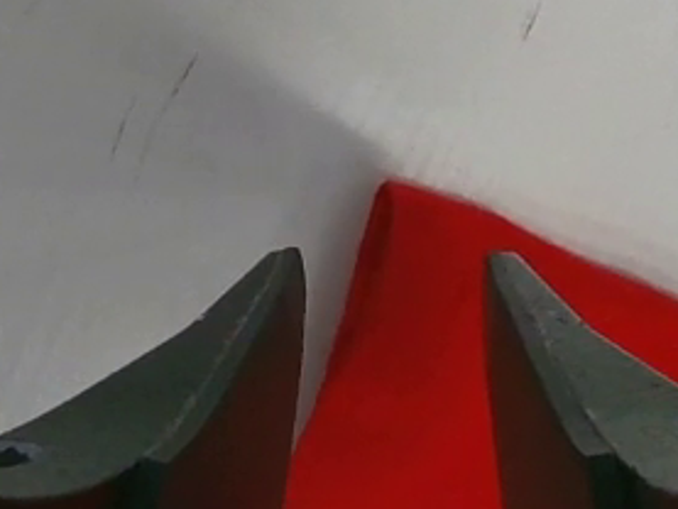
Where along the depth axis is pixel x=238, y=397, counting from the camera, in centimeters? Roughly 10.3 centimeters.
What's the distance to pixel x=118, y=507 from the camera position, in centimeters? Roughly 6.4 centimeters.
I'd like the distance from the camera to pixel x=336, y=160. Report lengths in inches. Roughly 6.5 inches.
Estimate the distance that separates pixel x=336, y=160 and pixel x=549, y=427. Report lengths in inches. Roughly 3.2 inches.
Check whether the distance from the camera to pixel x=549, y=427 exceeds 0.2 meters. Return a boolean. False
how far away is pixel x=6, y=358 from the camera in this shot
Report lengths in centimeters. Roughly 15.9 centimeters.
